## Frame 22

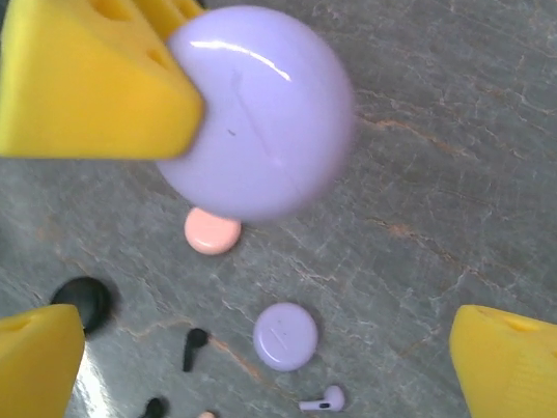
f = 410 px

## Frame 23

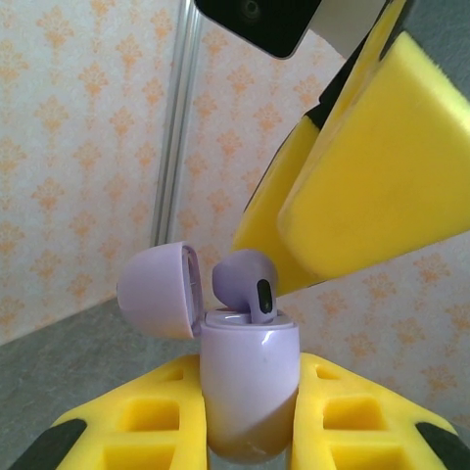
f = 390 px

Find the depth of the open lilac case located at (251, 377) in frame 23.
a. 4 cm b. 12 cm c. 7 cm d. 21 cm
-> c
